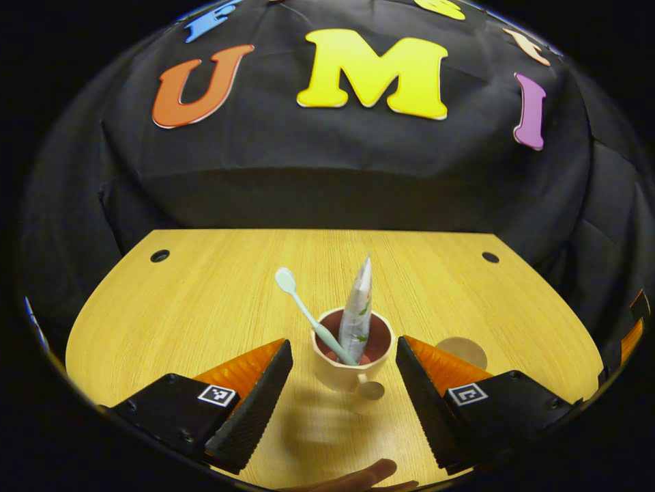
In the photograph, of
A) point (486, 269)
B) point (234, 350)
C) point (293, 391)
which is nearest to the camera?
point (293, 391)

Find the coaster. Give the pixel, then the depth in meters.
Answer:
(463, 350), 0.239 meters

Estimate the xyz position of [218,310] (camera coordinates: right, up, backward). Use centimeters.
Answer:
(-17.5, -11.3, -30.2)

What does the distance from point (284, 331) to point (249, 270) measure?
0.571ft

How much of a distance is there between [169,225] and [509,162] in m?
0.99

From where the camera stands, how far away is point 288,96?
0.37m

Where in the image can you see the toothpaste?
(356, 314)

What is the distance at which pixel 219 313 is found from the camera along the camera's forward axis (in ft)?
0.98

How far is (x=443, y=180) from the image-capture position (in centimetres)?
45.2

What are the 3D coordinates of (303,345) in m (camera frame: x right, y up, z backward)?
(-0.034, -0.148, -0.260)

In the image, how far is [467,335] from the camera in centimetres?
25.8

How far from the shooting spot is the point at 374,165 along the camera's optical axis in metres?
0.44

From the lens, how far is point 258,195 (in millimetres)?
485

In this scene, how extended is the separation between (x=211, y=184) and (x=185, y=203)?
10.9cm

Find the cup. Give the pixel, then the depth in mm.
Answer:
[333, 372], 158 mm

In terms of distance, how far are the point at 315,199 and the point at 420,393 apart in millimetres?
469

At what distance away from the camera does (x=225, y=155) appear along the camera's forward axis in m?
0.43

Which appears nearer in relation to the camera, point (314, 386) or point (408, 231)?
point (314, 386)

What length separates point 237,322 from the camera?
0.936ft

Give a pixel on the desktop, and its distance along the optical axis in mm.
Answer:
(200, 307), 303 mm

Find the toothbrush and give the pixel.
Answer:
(306,311)

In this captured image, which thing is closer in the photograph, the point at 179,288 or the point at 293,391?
the point at 293,391
